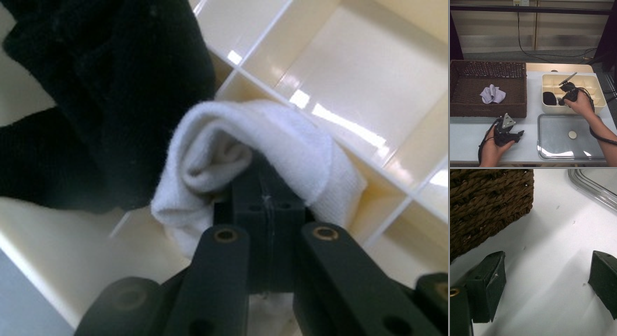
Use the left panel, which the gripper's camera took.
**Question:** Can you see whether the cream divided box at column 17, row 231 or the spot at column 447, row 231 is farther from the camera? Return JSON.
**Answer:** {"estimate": "spot at column 447, row 231"}

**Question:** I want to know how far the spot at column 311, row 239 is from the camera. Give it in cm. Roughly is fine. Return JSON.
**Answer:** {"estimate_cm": 7}

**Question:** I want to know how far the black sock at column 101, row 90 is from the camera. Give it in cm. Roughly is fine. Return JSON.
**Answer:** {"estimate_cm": 6}

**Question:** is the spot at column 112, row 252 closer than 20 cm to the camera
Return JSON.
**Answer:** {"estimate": true}

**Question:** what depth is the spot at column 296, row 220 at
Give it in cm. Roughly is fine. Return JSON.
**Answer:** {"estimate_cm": 7}

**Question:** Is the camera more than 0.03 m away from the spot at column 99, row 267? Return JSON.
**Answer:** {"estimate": true}

